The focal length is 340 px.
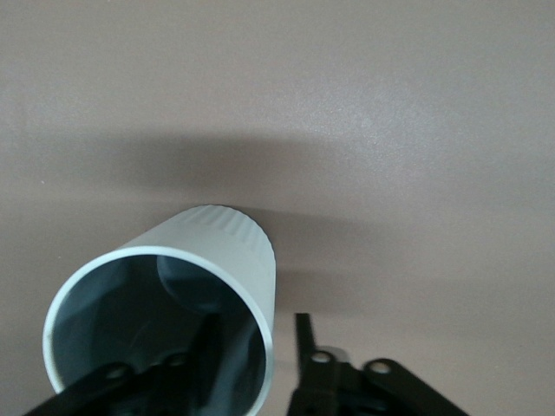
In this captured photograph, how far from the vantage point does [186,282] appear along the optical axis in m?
0.214

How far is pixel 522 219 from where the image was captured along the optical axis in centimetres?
20.0

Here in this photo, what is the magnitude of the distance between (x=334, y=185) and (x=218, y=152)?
0.071 meters

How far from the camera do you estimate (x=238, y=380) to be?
0.149 m

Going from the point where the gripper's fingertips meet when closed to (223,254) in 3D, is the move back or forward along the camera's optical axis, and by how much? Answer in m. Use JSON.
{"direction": "back", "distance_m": 0.029}

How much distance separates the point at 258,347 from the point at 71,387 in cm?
8.1

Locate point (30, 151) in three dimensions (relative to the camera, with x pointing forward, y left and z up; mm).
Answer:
(201, 151, 35)

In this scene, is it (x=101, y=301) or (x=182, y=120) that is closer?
(x=101, y=301)

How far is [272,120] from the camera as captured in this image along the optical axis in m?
0.193

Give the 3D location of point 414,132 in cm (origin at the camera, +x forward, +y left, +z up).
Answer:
(19.2, -7.7, 4.4)

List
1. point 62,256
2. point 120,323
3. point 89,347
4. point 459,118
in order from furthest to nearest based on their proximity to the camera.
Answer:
1. point 62,256
2. point 459,118
3. point 120,323
4. point 89,347

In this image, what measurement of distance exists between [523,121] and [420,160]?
0.061 meters

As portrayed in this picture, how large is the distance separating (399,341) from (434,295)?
3.8cm

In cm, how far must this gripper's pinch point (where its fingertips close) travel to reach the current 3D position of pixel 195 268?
7.0

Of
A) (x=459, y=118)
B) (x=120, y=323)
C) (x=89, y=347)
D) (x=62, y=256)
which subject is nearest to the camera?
(x=89, y=347)

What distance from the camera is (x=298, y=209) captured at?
0.665 feet

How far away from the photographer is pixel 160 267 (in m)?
0.213

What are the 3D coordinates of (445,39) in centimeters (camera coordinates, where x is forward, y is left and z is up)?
(18.2, -9.1, 9.3)

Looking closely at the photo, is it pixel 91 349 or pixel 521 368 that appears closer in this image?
pixel 91 349

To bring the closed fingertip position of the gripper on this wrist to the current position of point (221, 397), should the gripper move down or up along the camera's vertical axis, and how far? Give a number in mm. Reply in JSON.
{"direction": "down", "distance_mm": 19}

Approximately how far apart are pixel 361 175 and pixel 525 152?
96 mm

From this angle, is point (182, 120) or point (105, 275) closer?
point (105, 275)

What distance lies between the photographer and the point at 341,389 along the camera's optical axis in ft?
0.343

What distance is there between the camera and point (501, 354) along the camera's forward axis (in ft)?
0.710

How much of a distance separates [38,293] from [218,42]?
0.196m

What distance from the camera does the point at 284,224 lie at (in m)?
0.205

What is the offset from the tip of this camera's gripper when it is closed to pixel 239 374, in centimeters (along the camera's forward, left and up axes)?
(-1.1, 0.7, -1.6)
